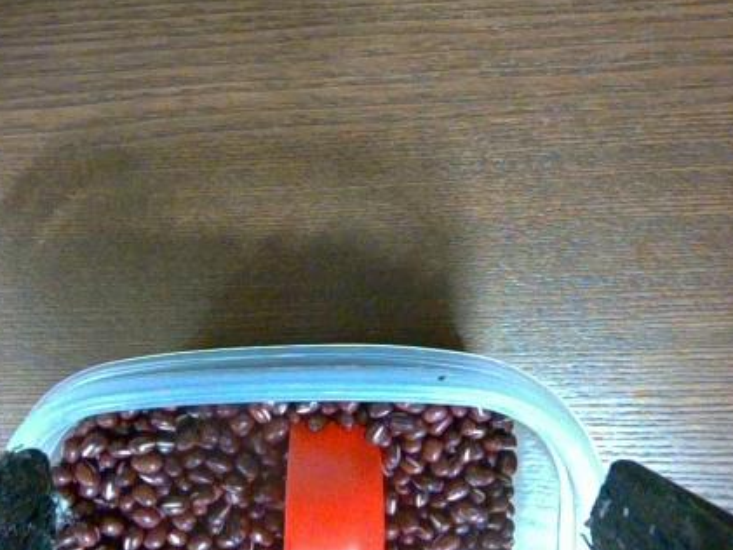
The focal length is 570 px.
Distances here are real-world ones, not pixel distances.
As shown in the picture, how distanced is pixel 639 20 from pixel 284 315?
0.520ft

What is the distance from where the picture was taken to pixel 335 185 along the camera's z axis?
0.202 m

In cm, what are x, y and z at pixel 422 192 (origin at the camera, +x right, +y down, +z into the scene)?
(1.9, -2.9, 20.3)

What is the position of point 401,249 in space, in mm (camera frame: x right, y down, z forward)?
(12, -9, 206)

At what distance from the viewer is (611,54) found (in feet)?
0.638

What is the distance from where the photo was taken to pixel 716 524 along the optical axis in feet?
0.234

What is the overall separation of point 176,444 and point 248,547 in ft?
0.138

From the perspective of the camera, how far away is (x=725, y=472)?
0.223 meters

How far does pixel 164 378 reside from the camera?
0.140m

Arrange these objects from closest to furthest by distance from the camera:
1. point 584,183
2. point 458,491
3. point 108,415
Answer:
point 108,415 → point 458,491 → point 584,183

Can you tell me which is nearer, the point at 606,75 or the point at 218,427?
the point at 218,427

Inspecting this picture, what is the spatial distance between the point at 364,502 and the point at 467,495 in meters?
0.037

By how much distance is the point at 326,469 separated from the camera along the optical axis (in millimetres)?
162

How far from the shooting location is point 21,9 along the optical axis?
0.190 meters

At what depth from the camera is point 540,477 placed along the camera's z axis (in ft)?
0.728

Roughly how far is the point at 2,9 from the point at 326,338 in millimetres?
164

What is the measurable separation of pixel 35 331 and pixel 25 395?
28mm

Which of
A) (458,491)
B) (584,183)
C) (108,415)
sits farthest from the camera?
(584,183)

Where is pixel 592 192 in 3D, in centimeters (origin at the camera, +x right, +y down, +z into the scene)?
(7.9, -2.9, 20.3)

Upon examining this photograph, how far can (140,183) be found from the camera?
0.201 m

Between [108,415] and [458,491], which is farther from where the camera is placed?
[458,491]

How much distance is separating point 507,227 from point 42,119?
0.565 feet
